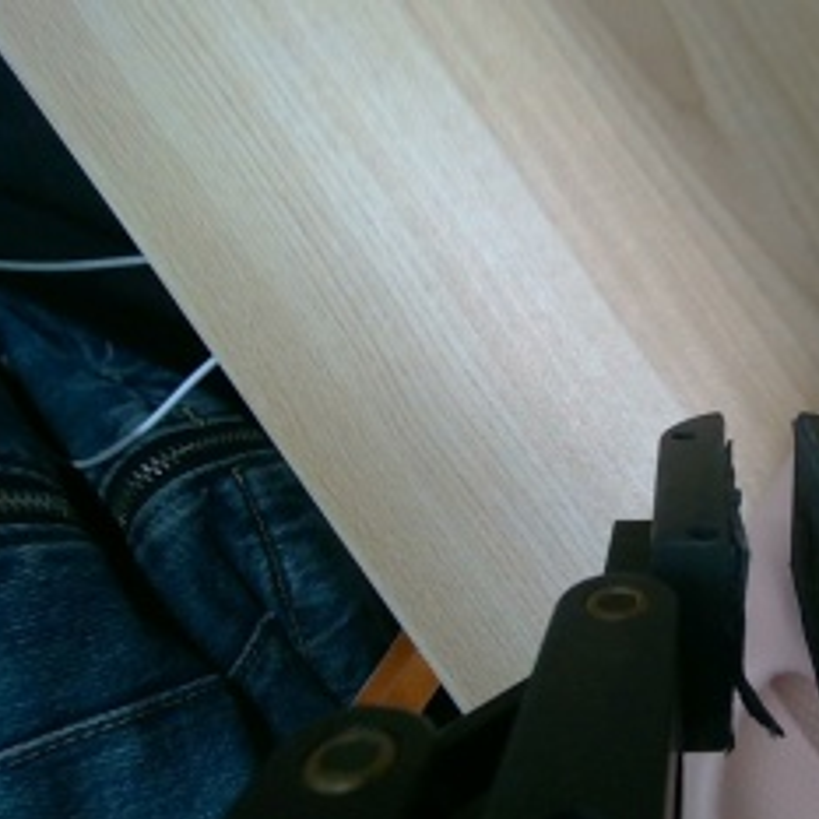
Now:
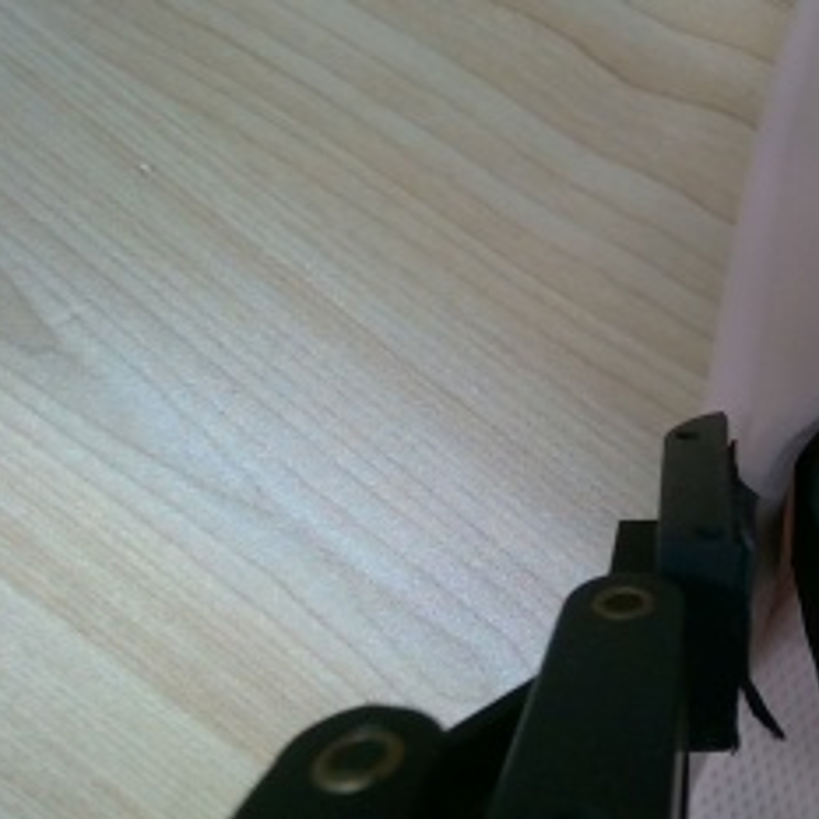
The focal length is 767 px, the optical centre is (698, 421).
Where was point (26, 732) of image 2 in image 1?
[583, 421]
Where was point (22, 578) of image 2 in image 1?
[612, 294]
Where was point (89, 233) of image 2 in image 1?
out of view
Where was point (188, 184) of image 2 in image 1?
out of view
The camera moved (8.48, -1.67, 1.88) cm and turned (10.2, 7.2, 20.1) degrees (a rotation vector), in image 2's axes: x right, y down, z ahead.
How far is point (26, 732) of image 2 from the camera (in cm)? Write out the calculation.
In image 1: (583, 421)
Lens distortion: small
Without the rotation = (583, 421) rotated by (-10.2, -7.2, -20.1) degrees = (512, 617)
Parallax in x = 512 - 26 = 486 px
Pixels from centre = 512 - 698 = -186 px
Depth = (focal length * move right - pixels from centre * move ahead) / parallax = (767 * 8.48 - (-186) * 1.88) / 486 = (6504.16 - (-349.68)) / 486 = 6853.84 / 486 = 14.1 cm
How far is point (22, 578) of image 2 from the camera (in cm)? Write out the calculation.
In image 1: (612, 294)
Lens distortion: small
Without the rotation = (612, 294) rotated by (-10.2, -7.2, -20.1) degrees = (500, 482)
Parallax in x = 500 - 22 = 478 px
Pixels from centre = 500 - 698 = -198 px
Depth = (focal length * move right - pixels from centre * move ahead) / parallax = (767 * 8.48 - (-198) * 1.88) / 478 = (6504.16 - (-372.24)) / 478 = 6876.4 / 478 = 14.4 cm
